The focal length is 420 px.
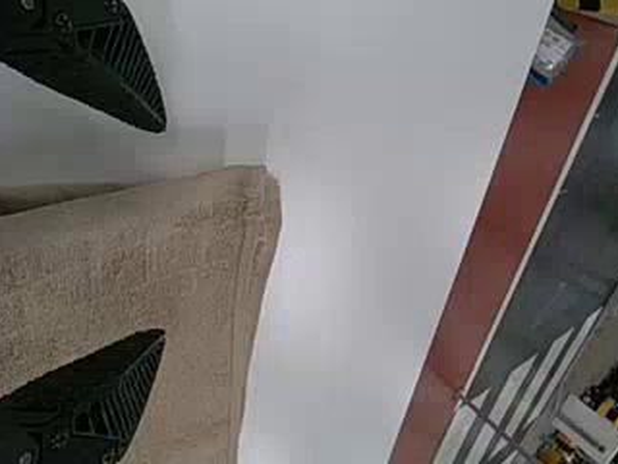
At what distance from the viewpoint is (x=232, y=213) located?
0.843 ft

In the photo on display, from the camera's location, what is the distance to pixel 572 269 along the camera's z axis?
3.694 meters

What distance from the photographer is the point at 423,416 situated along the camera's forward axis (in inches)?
128.91

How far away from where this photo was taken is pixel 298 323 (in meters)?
0.352

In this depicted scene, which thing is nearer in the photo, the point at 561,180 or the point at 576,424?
the point at 561,180

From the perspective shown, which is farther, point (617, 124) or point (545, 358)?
point (545, 358)

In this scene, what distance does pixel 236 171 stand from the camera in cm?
24.4

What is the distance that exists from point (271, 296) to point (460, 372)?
11.083ft

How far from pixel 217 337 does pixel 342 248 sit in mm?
117

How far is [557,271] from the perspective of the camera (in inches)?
136.66

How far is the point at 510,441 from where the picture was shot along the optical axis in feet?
9.995

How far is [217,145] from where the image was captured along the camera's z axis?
233 millimetres

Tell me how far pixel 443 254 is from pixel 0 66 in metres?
0.388

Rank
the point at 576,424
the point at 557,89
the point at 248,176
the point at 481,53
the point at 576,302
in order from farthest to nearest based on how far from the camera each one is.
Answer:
the point at 576,424, the point at 576,302, the point at 557,89, the point at 481,53, the point at 248,176

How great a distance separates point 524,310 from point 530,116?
1.913 metres

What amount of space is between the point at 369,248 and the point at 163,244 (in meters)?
0.180

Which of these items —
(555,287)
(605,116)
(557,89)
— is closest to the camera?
(557,89)

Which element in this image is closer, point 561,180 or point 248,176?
point 248,176

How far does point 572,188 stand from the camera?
2806mm

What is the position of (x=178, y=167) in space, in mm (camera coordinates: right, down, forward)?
(-69, -35, 226)

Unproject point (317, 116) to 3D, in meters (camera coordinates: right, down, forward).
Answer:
(0.006, -0.072, 0.263)

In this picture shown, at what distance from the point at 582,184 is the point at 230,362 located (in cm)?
328.7

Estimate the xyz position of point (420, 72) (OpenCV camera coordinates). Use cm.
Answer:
(8.0, -11.4, 29.5)
